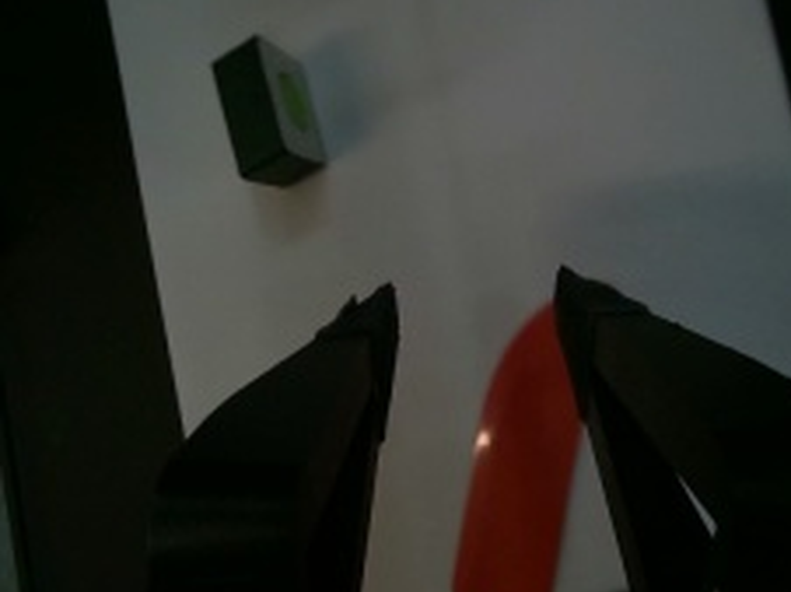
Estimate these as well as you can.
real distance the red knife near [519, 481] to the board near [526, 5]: 144 mm
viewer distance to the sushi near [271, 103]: 216 mm
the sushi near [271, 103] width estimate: 34 mm
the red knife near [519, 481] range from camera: 220 mm
